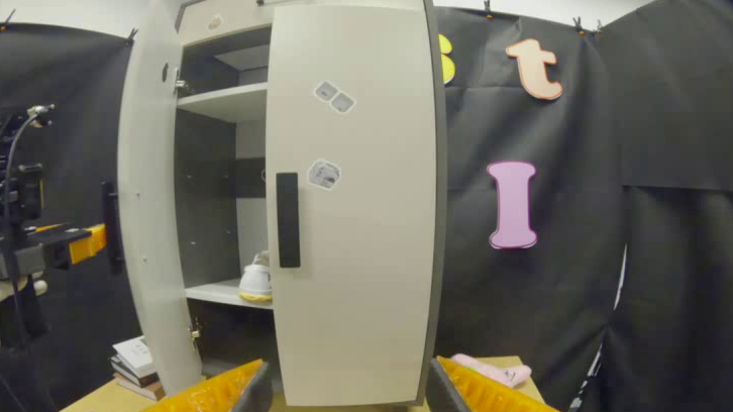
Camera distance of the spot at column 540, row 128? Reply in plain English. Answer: The spot at column 540, row 128 appears at a camera distance of 93.8 centimeters.
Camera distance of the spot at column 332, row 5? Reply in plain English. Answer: The spot at column 332, row 5 appears at a camera distance of 44.5 centimeters.
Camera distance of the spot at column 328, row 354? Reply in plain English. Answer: The spot at column 328, row 354 appears at a camera distance of 47.9 centimeters.
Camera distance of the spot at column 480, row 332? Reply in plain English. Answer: The spot at column 480, row 332 appears at a camera distance of 97.6 centimeters.
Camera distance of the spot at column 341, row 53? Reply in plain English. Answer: The spot at column 341, row 53 appears at a camera distance of 45.0 centimeters.
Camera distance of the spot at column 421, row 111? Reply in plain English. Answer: The spot at column 421, row 111 appears at a camera distance of 47.1 centimeters.
